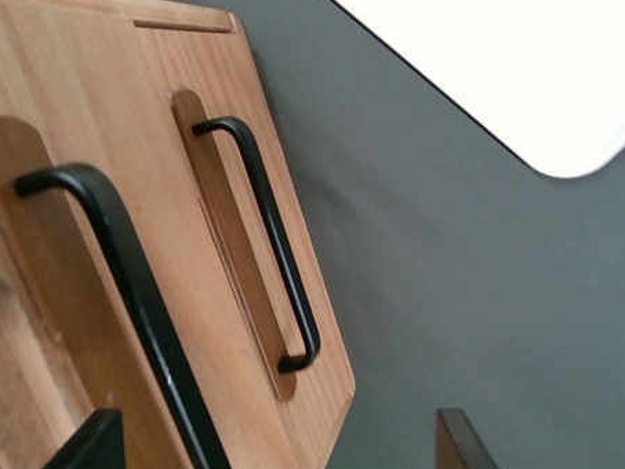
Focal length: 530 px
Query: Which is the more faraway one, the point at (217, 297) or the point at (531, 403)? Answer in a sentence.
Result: In this photo, of the point at (217, 297) and the point at (531, 403), the more distant one is the point at (531, 403).
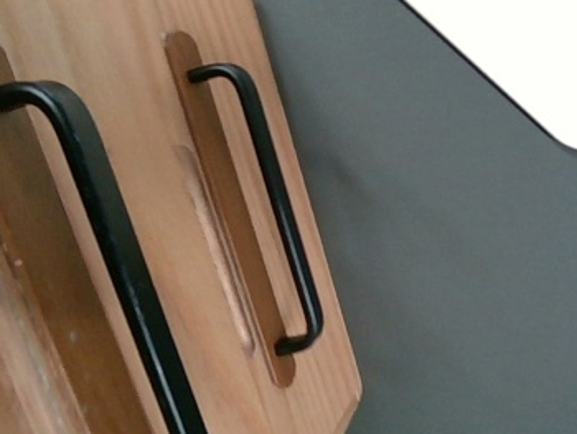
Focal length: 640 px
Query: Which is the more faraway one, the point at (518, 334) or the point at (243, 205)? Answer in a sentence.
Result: In this photo, of the point at (518, 334) and the point at (243, 205), the more distant one is the point at (518, 334).
